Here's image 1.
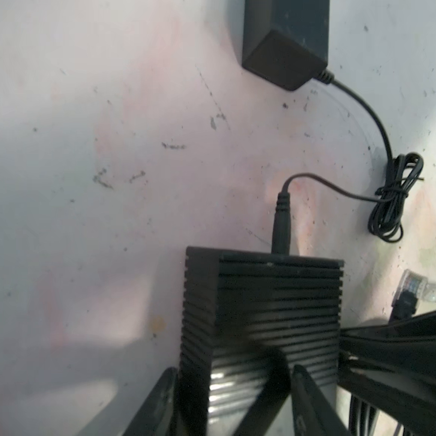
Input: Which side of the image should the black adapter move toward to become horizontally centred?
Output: left
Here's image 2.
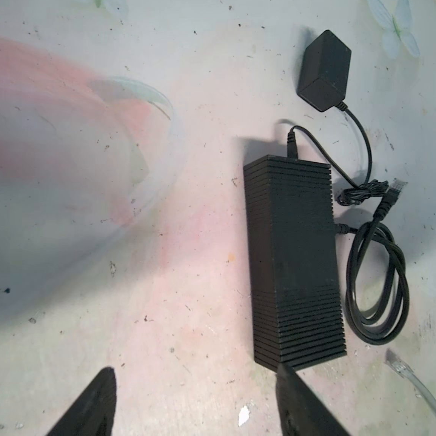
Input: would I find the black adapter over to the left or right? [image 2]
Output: right
